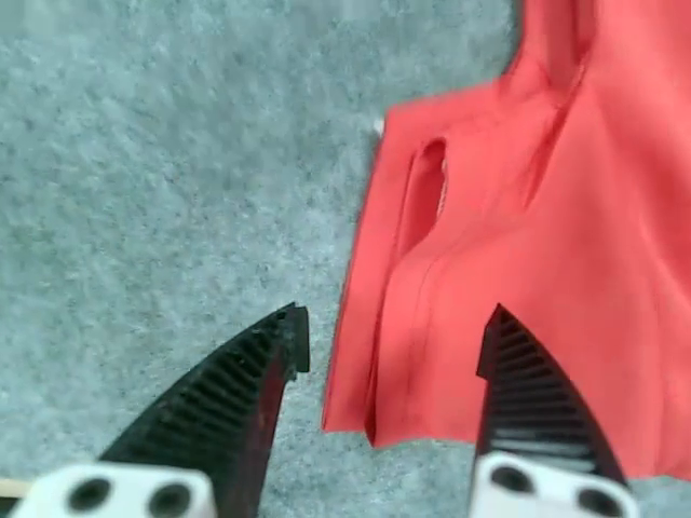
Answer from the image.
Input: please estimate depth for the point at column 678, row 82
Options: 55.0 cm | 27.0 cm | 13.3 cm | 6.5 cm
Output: 13.3 cm
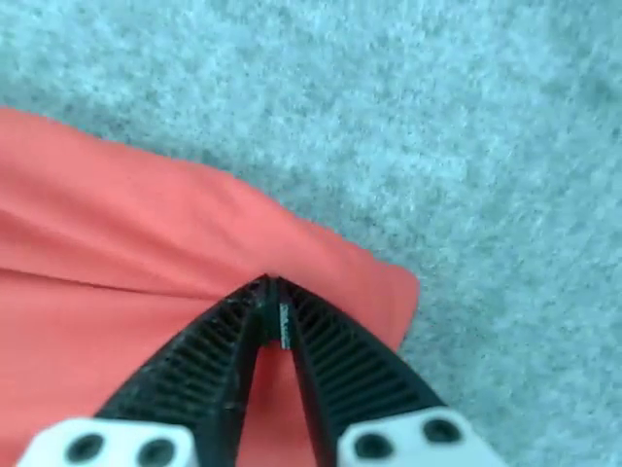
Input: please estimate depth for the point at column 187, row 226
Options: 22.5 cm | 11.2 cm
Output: 11.2 cm
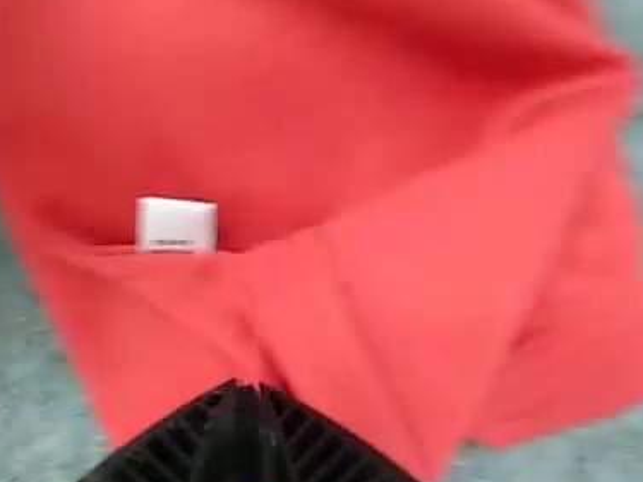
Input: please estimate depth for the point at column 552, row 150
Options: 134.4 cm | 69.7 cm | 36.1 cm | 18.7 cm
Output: 18.7 cm
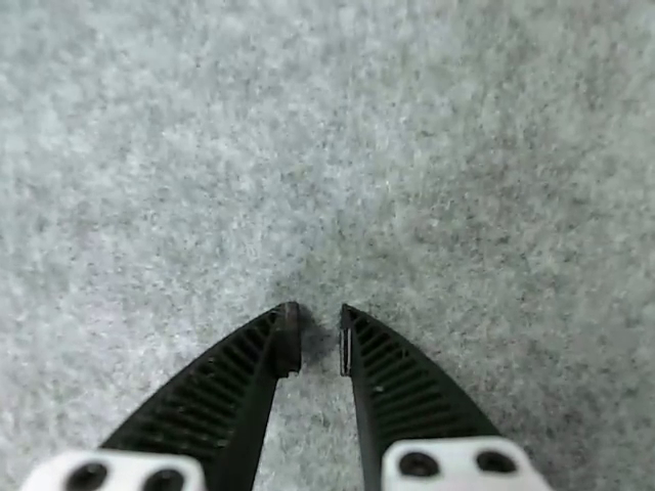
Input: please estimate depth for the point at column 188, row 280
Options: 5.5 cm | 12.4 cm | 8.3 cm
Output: 12.4 cm
